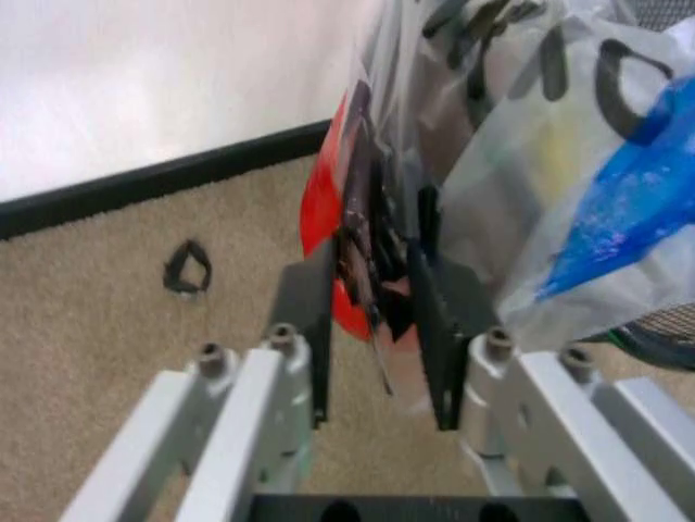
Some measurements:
Give the depth of the point at [45, 421] relative to the camera.
412 mm.
The point at [28, 365] is how far from the camera?
427 mm.
depth from camera for the point at [383, 464]
470 mm.
How far back from the lens is the point at [408, 452]?
483 mm.
Say whether the point at [165, 315] is located less than 900 mm from the camera that shot this.
Yes.
Camera-to-point at [255, 265] range?
535 mm.
Now find how far the point at [45, 421] is from the point at [383, 464].
414 mm.
How far is the point at [165, 315] away from the point at [155, 325]?
15 mm.
